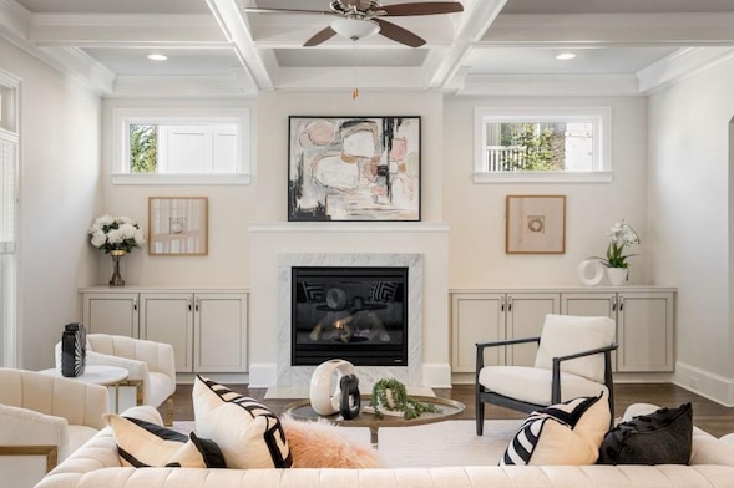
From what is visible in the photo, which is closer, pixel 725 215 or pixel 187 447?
pixel 187 447

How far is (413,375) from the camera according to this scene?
20.7ft

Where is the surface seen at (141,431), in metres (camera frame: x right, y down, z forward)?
(-0.68, 0.57, 2.16)

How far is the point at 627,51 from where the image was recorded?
5.90 metres

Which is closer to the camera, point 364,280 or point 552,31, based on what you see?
point 552,31

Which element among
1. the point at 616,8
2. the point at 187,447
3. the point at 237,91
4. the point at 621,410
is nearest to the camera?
the point at 187,447

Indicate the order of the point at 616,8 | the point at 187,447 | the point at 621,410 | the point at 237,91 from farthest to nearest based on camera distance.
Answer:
1. the point at 237,91
2. the point at 621,410
3. the point at 616,8
4. the point at 187,447

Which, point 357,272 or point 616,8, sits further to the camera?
point 357,272

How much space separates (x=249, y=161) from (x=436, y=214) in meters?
1.90

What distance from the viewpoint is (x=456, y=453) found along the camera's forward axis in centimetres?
440

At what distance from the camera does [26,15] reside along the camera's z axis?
15.8ft

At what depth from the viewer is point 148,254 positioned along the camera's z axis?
6.86 meters

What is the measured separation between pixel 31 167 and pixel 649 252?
18.0 ft

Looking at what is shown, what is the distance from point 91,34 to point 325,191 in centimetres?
231

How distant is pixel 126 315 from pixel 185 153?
1.68 meters

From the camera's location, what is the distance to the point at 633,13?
486cm

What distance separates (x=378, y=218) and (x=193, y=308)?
1.82 metres

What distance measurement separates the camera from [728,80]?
218 inches

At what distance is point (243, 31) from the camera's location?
15.1 ft

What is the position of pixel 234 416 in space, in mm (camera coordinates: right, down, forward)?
(-376, 492, 2047)

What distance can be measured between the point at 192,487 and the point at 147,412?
0.94 metres

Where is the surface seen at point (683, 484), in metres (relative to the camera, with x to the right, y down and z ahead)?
(0.82, 0.62, 1.87)

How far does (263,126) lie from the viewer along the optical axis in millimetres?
6406
